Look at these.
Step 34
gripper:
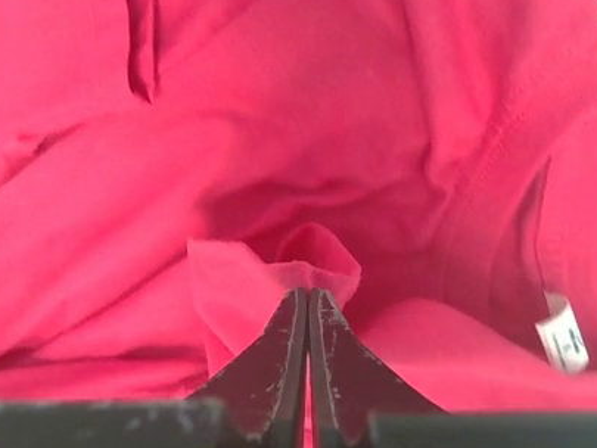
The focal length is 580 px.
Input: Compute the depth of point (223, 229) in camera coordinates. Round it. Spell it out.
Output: twenty-four centimetres
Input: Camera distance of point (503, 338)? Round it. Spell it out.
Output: twenty-two centimetres
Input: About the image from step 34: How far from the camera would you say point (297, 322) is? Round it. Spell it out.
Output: twelve centimetres
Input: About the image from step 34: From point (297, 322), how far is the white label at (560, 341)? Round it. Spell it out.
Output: fourteen centimetres
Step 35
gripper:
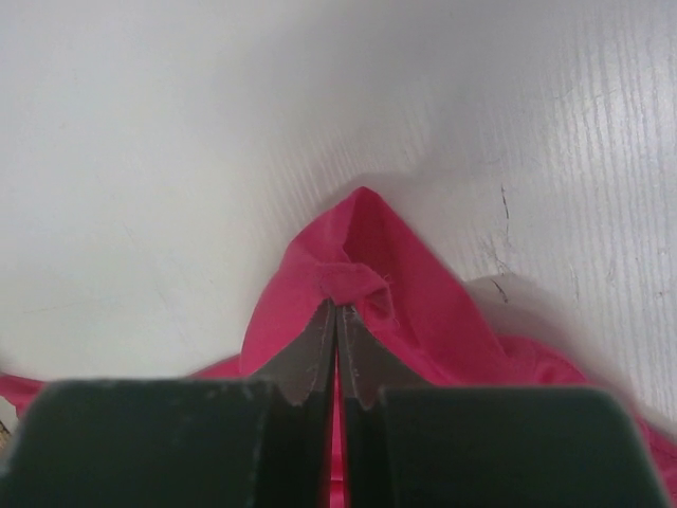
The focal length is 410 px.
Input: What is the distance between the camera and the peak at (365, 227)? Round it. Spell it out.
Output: nineteen centimetres
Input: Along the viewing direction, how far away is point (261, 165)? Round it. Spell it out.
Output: twenty-one centimetres
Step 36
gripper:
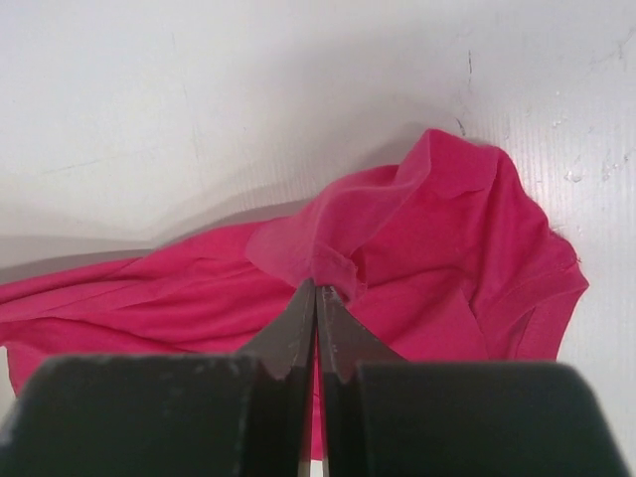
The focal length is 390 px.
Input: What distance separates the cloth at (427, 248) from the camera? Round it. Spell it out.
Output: twenty-nine centimetres
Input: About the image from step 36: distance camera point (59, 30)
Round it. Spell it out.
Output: thirty-five centimetres
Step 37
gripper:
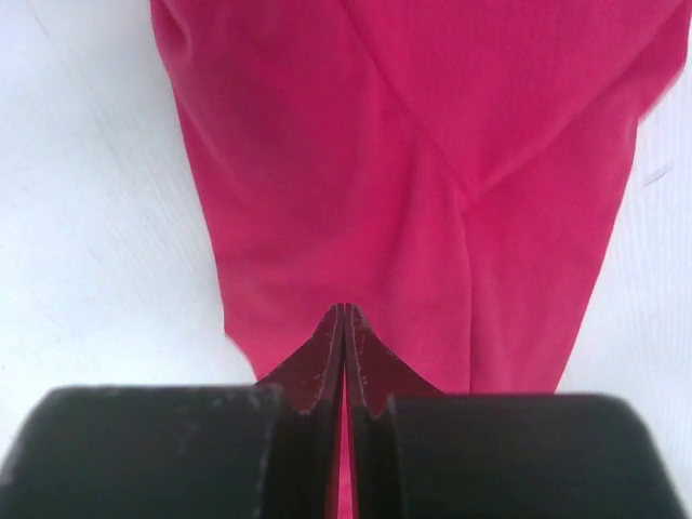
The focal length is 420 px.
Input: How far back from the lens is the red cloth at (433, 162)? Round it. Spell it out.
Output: eighteen centimetres
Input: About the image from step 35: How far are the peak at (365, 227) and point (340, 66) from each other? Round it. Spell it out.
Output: seven centimetres
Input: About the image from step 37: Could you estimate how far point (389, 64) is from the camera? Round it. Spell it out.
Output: sixteen centimetres
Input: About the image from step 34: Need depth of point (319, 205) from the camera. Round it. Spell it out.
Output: twenty-three centimetres
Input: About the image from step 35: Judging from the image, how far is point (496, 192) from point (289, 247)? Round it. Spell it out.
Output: ten centimetres
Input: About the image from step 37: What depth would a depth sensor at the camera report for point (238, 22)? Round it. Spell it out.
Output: fifteen centimetres
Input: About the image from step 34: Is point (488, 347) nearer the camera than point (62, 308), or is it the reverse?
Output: point (488, 347)
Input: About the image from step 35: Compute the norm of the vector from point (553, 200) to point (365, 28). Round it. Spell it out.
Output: ten centimetres
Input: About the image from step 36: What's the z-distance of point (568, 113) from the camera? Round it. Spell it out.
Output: twenty-five centimetres
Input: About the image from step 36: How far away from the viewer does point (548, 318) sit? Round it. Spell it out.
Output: twenty-eight centimetres
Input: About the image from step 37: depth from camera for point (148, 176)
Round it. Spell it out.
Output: nineteen centimetres
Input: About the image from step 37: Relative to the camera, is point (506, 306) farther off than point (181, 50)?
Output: yep
